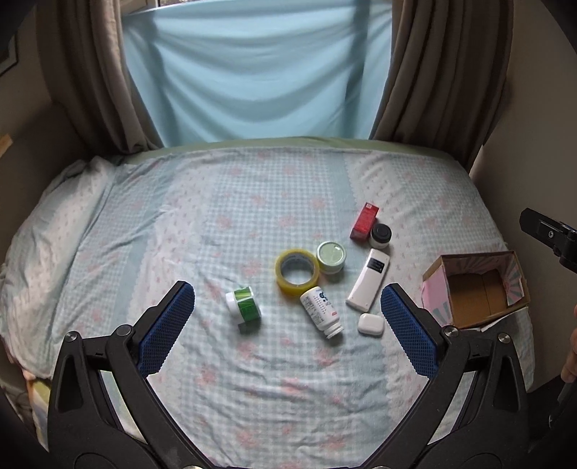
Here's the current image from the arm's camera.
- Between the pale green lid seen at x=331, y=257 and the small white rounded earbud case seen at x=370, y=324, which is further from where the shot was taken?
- Of the small white rounded earbud case seen at x=370, y=324 and the pale green lid seen at x=331, y=257, the one with the larger depth is the pale green lid.
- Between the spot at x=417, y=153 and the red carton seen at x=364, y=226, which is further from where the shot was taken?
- Of the red carton seen at x=364, y=226 and the spot at x=417, y=153, the one with the larger depth is the spot at x=417, y=153.
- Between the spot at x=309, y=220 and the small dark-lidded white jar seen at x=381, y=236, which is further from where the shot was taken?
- Of the small dark-lidded white jar seen at x=381, y=236 and the spot at x=309, y=220, the one with the larger depth is the spot at x=309, y=220.
